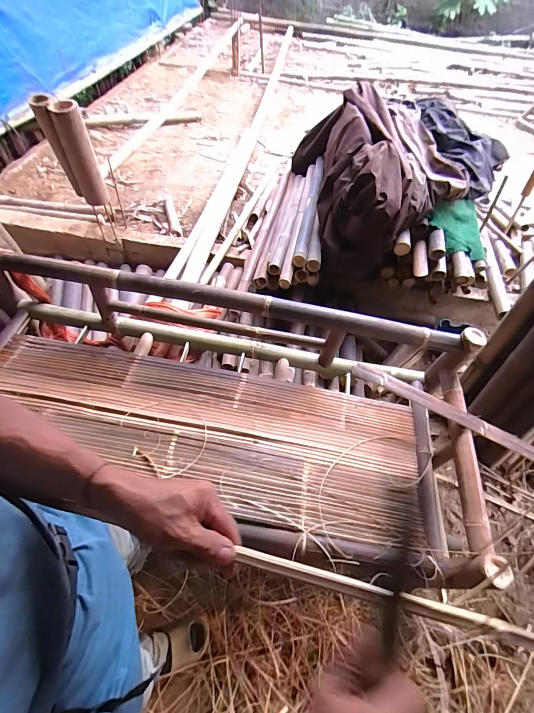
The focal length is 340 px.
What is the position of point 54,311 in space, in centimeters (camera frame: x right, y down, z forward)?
(-80.7, -17.0, 130.0)

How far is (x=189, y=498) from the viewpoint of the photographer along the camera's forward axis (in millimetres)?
328

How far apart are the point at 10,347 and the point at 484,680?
6.181 feet

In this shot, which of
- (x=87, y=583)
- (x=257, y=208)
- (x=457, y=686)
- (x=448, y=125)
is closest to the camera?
(x=87, y=583)

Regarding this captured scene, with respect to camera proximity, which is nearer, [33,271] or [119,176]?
[33,271]

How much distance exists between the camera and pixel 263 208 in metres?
2.057

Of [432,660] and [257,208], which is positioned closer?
[432,660]

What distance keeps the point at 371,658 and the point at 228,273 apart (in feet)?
5.261

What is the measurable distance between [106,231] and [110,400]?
3.590ft

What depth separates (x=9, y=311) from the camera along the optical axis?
51.77 inches

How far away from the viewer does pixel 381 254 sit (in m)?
1.444

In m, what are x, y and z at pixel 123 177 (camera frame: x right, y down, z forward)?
(-0.910, -1.134, 2.170)

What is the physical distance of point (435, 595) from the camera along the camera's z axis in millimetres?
1116

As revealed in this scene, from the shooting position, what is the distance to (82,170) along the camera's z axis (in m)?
1.404

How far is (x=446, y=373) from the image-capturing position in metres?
1.177

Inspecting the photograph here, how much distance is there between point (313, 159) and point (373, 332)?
1.407 meters

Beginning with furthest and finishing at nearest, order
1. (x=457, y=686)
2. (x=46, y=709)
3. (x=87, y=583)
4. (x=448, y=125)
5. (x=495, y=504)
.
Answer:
(x=448, y=125) > (x=495, y=504) > (x=457, y=686) > (x=87, y=583) > (x=46, y=709)

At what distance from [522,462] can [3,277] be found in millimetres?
2109

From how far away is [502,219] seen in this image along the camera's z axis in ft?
6.592

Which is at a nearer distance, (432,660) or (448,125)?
(432,660)

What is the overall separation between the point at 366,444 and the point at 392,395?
558 mm

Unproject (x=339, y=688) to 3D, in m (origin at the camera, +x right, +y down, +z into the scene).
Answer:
(0.060, 0.272, 0.281)

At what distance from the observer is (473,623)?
295 mm
